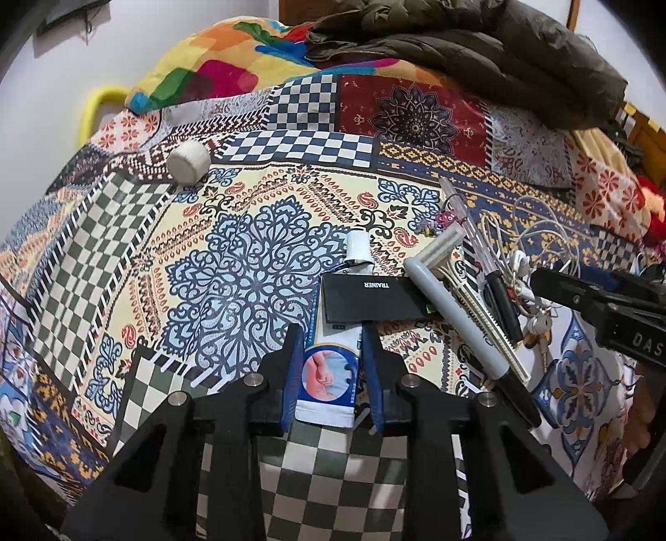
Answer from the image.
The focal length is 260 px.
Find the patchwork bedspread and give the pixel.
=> (258, 258)
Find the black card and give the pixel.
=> (370, 300)
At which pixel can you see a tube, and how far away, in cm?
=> (333, 366), 11 cm
